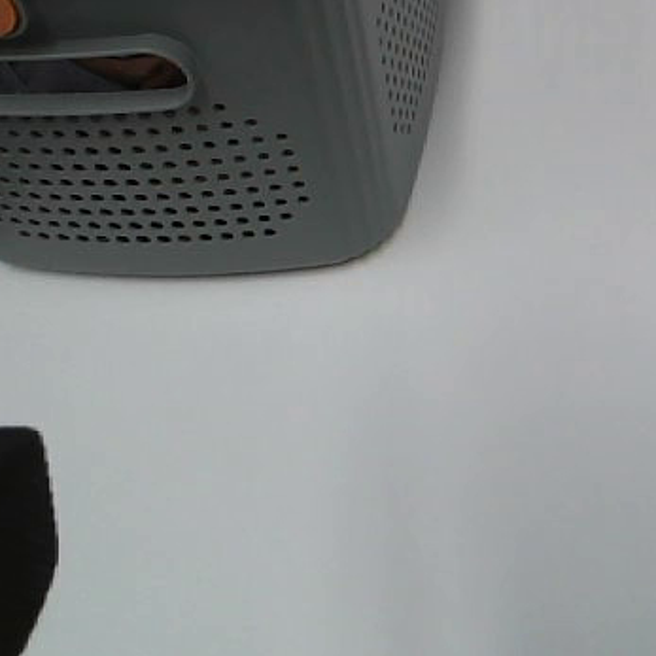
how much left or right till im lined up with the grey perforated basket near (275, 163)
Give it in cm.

Left 5.8 centimetres

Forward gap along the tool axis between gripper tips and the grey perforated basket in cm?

28.7 centimetres

